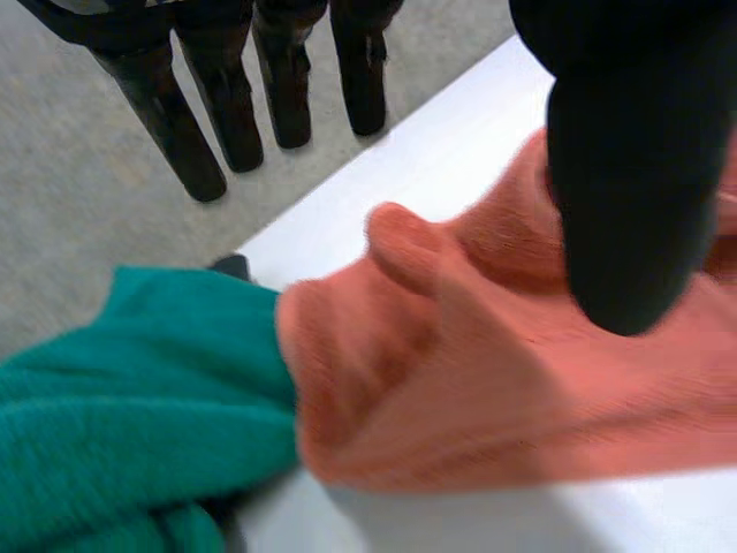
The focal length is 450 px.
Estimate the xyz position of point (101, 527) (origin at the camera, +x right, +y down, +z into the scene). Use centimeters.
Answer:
(-9.8, 9.0, 16.4)

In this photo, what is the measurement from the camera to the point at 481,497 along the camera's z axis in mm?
195

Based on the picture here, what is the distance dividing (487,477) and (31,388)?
0.209 meters

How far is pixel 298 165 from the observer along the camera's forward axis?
1.906 feet

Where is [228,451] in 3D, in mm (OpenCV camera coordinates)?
(-66, 80, 211)

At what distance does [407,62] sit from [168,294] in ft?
1.452

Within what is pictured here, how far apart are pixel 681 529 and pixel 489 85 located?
510 mm

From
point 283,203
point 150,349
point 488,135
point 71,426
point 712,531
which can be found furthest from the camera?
point 283,203

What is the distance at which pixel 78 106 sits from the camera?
1.527 feet

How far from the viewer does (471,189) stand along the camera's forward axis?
0.399m

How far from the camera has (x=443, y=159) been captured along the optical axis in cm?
46.5

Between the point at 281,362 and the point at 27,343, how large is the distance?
1.430 ft

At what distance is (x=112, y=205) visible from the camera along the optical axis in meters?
0.511

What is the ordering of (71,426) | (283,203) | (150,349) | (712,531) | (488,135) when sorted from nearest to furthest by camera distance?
(712,531) → (71,426) → (150,349) → (488,135) → (283,203)

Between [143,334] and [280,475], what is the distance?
0.112 metres

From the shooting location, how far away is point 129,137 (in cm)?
49.4

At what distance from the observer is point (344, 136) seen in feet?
1.942

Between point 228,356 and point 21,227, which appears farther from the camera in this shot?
point 21,227

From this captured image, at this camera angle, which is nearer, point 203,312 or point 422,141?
point 203,312

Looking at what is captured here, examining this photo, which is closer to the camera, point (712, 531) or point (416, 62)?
point (712, 531)

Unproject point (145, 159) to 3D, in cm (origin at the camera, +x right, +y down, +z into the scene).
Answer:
(-25.3, -13.7, 50.8)

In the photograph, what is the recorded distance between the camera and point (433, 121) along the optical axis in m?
0.553

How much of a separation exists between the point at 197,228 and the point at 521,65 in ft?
1.455
